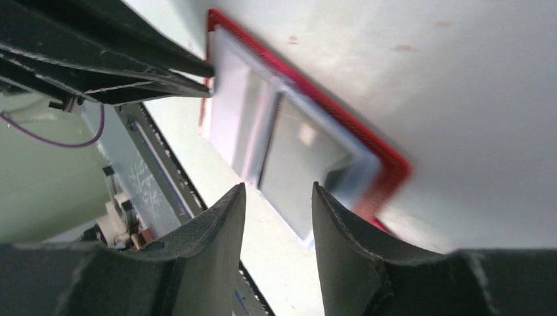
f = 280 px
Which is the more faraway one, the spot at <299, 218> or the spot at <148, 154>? spot at <148, 154>
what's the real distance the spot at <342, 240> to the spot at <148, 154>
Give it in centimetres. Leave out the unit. 42.6
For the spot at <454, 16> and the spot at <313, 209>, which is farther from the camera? spot at <313, 209>
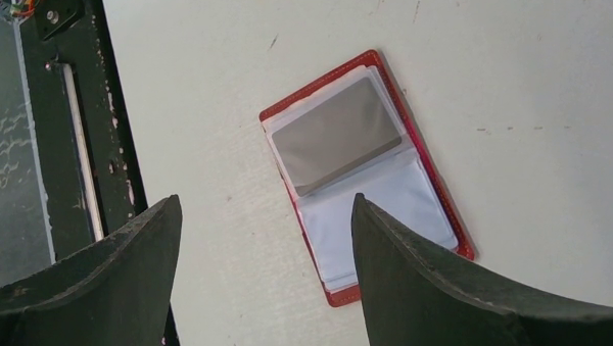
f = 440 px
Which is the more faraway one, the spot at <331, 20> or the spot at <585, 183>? spot at <331, 20>
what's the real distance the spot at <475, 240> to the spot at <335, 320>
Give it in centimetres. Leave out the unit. 11.2
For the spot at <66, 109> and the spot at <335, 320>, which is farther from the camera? spot at <66, 109>
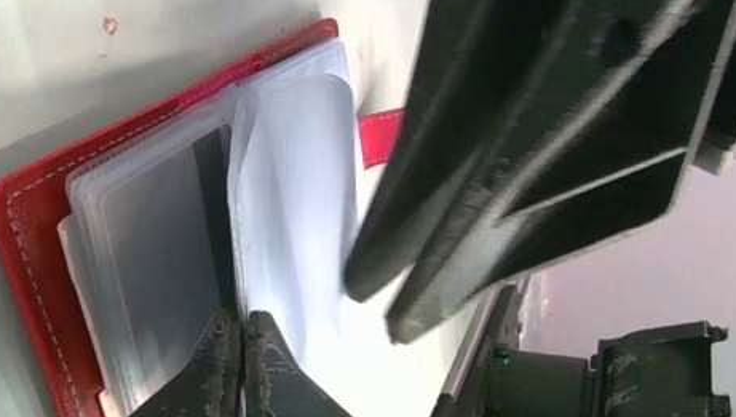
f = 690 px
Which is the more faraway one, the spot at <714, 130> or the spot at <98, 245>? spot at <714, 130>
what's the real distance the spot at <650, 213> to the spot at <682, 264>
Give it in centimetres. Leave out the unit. 61.2
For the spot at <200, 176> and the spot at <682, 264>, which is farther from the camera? spot at <682, 264>
